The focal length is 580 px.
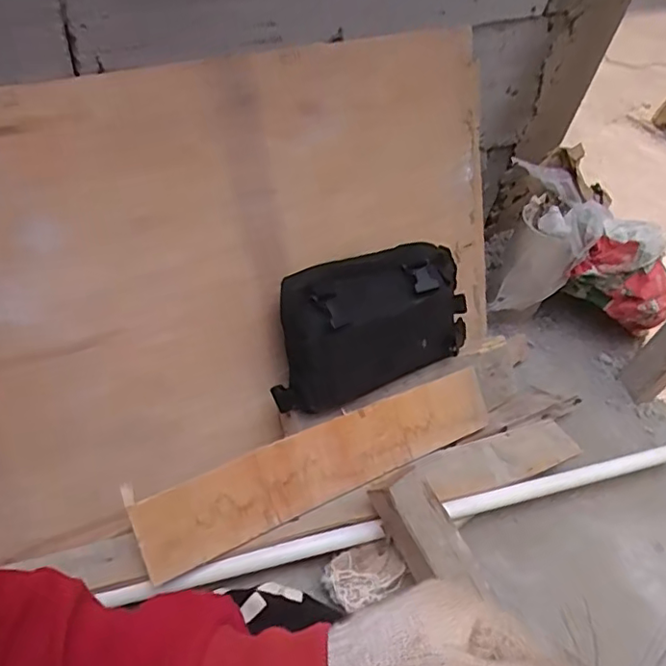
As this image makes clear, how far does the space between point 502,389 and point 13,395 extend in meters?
0.608

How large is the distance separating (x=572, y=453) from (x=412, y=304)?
298mm

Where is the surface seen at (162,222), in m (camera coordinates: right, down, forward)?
(-0.171, -0.110, 0.577)

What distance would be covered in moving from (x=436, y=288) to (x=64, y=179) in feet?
1.392

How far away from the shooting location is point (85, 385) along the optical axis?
0.594 meters

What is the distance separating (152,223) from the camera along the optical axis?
576 mm

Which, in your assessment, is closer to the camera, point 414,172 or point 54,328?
point 54,328

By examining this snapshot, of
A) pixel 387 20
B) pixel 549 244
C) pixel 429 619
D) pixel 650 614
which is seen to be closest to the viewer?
pixel 429 619

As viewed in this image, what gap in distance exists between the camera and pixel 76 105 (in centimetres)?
52.2

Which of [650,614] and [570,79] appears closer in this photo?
[650,614]

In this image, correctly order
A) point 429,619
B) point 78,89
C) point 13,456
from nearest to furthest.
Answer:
point 429,619, point 78,89, point 13,456

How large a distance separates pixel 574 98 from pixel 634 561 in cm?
69.8

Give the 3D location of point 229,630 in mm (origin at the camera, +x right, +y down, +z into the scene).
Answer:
(-49, 140, 271)

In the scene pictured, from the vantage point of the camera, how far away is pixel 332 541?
67.2cm

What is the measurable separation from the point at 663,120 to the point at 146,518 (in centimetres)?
152.7

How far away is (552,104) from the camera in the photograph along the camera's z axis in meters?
0.911

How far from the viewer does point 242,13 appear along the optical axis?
528mm

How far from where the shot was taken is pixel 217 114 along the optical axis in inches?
22.39

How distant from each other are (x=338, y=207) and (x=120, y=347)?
0.956 ft

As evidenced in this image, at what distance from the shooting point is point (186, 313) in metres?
0.627

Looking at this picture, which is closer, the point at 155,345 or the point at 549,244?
the point at 155,345

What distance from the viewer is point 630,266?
2.668 ft

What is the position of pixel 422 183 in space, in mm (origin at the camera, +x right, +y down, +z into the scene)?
(112, -187, 721)
